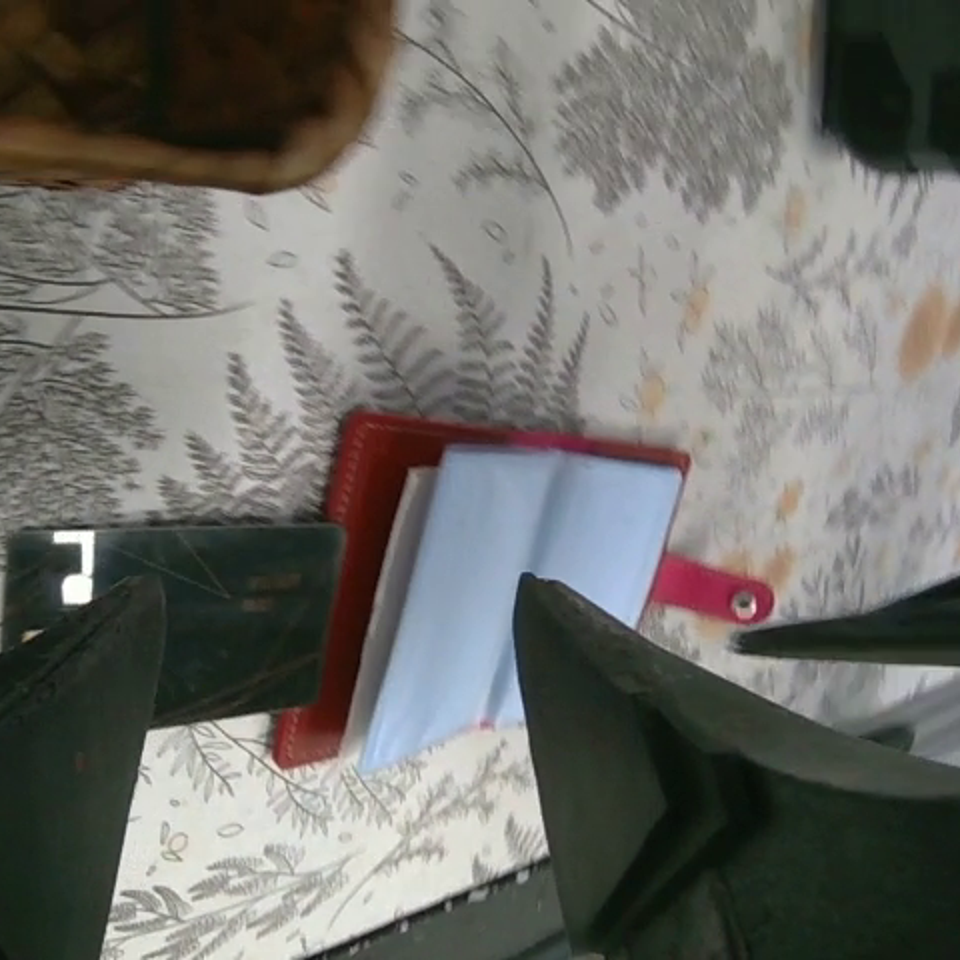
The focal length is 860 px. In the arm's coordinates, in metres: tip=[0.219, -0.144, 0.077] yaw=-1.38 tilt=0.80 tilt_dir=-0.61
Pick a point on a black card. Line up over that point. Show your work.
Black card: at (247, 579)
Spot straight below the gripper: (171, 487)
Gap right in the picture ≈ 0.016 m
Gap up in the picture ≈ -0.028 m
Picture right, in the arm's axes = (cos(yaw), sin(yaw)) = (cos(-1.38), sin(-1.38)) = (0.190, -0.982)
Picture up, in the arm's axes = (-sin(yaw), cos(yaw)) = (0.982, 0.190)
Move = gap right × picture right + gap up × picture up = 0.016 × (0.190, -0.982) + (-0.028) × (0.982, 0.190) = (-0.024, -0.021) m
New position = tip + move = (0.219, -0.144) + (-0.024, -0.021) = (0.195, -0.165) m
Distance to move = √((-0.024)² + (-0.021)²) = 0.032 m
Lined up already (within 0.02 m)? 0.032 ≥ 0.02, so no
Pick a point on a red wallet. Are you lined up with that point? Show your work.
Red wallet: at (389, 445)
Spot straight below the gripper: (171, 487)
Gap right in the picture ≈ 0.059 m
Gap up in the picture ≈ 0.001 m
Picture right, in the arm's axes = (cos(yaw), sin(yaw)) = (cos(-1.38), sin(-1.38)) = (0.190, -0.982)
Picture up, in the arm's axes = (-sin(yaw), cos(yaw)) = (0.982, 0.190)
Move = gap right × picture right + gap up × picture up = 0.059 × (0.190, -0.982) + 0.001 × (0.982, 0.190) = (0.012, -0.058) m
New position = tip + move = (0.219, -0.144) + (0.012, -0.058) = (0.231, -0.202) m
Distance to move = √(0.012² + (-0.058)²) = 0.059 m
Lined up (within 0.02 m)? 0.059 ≥ 0.02, so no
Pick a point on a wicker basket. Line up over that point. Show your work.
Wicker basket: at (35, 91)
Spot straight below the gripper: (171, 487)
Gap right in the picture ≈ -0.024 m
Gap up in the picture ≈ 0.083 m
Picture right, in the arm's axes = (cos(yaw), sin(yaw)) = (cos(-1.38), sin(-1.38)) = (0.190, -0.982)
Picture up, in the arm's axes = (-sin(yaw), cos(yaw)) = (0.982, 0.190)
Move = gap right × picture right + gap up × picture up = -0.024 × (0.190, -0.982) + 0.083 × (0.982, 0.190) = (0.077, 0.039) m
New position = tip + move = (0.219, -0.144) + (0.077, 0.039) = (0.296, -0.105) m
Distance to move = √(0.077² + 0.039²) = 0.086 m
Lined up already (within 0.02 m)? 0.086 ≥ 0.02, so no
